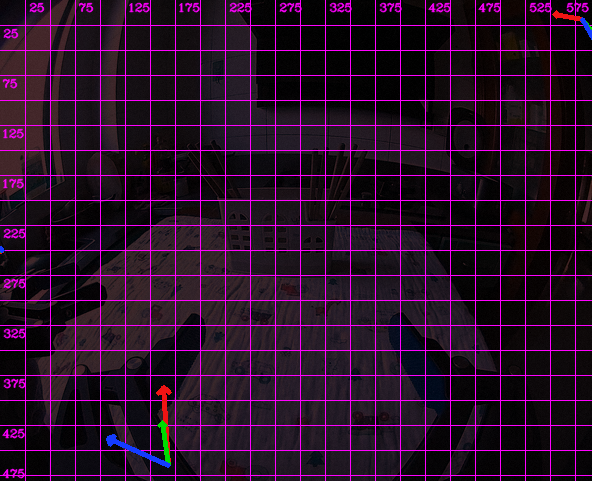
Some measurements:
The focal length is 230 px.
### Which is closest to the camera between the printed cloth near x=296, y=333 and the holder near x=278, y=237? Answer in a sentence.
Looking at the printed cloth near x=296, y=333 and the holder near x=278, y=237, what sits nearer the lens is the printed cloth.

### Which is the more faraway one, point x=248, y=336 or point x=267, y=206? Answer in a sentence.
As for point x=248, y=336 and point x=267, y=206, the farther away is point x=267, y=206.

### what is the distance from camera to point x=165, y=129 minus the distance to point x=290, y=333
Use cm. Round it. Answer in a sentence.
Point x=165, y=129 is farther from the camera than point x=290, y=333 by 76 cm.

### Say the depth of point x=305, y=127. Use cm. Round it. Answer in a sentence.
The estimated depth of point x=305, y=127 from the camera is 106 cm.

